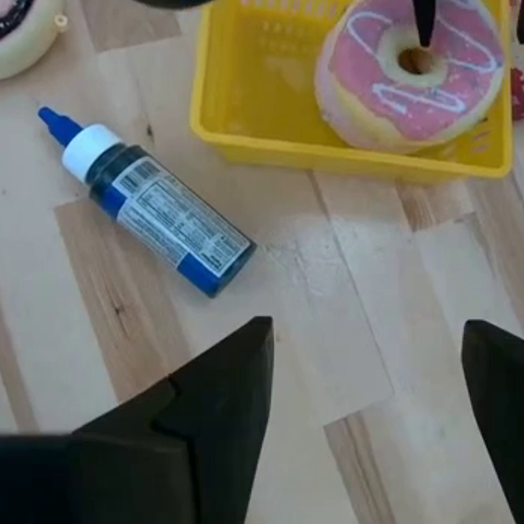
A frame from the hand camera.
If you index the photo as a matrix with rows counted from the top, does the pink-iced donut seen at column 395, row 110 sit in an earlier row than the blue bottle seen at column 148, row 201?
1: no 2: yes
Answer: 2: yes
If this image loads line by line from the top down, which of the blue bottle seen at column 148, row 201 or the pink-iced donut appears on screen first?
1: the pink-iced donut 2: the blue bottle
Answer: 1: the pink-iced donut
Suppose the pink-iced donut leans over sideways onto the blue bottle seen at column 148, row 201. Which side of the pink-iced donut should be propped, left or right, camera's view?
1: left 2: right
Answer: 1: left
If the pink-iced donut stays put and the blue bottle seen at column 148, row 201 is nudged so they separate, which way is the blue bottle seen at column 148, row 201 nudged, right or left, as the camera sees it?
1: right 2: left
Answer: 2: left
